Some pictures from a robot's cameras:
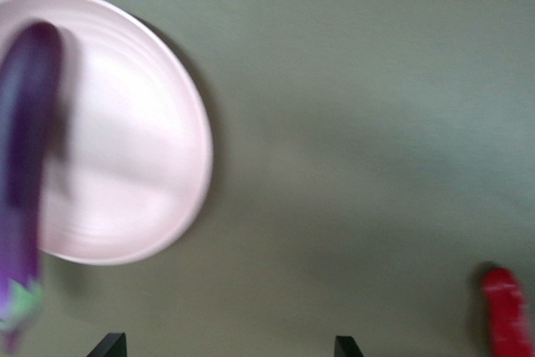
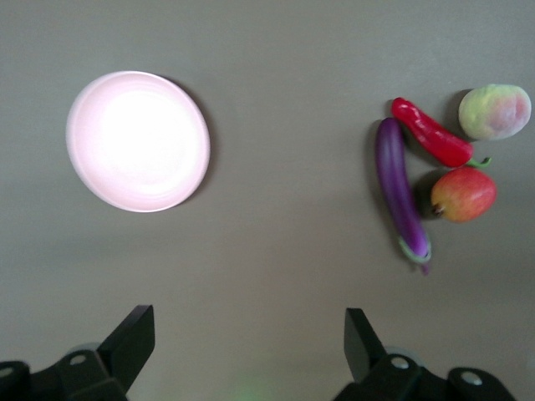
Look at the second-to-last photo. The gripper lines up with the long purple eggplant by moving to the left.
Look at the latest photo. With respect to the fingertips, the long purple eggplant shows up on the right side of the frame.
